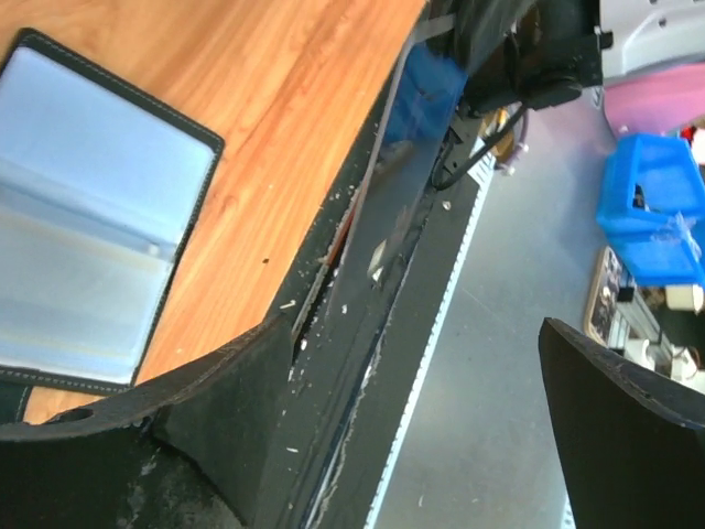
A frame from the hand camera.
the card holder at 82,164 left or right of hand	left
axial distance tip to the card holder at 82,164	105 millimetres
